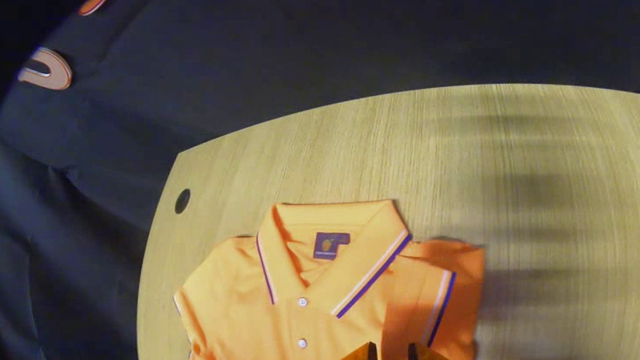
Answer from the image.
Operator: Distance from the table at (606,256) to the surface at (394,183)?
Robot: 21.5 cm.
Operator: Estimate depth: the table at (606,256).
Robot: 12.3 cm.
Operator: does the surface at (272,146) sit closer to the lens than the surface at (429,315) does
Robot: No.
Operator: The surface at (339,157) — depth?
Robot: 32.6 cm.
